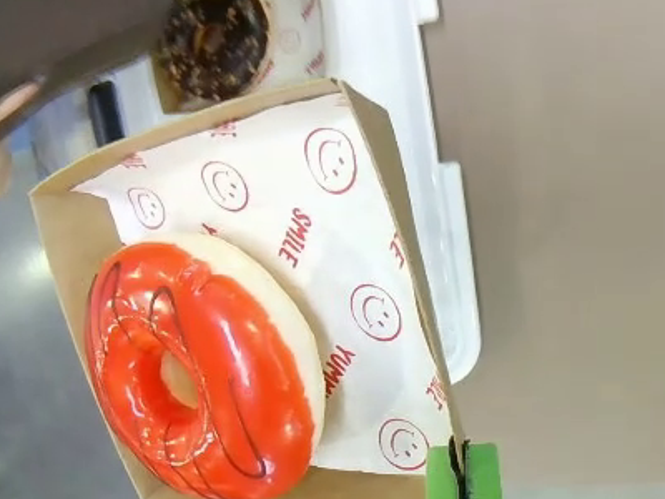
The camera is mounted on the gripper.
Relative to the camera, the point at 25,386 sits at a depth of 218 centimetres.
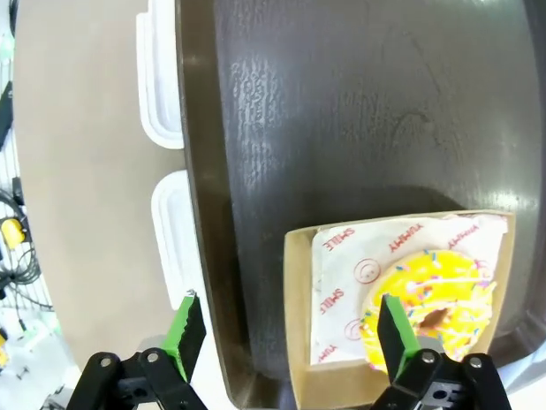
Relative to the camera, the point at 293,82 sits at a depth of 18 centimetres.
